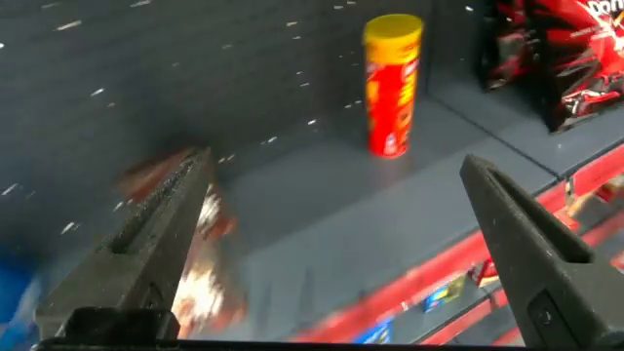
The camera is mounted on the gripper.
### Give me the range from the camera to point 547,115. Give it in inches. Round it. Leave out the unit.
21

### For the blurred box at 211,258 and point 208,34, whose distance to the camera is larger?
point 208,34

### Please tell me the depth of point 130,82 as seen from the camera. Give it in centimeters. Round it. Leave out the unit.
38

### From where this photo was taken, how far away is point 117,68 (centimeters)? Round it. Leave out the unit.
36

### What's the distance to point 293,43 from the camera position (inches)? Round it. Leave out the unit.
17

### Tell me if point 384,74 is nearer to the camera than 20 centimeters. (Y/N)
N

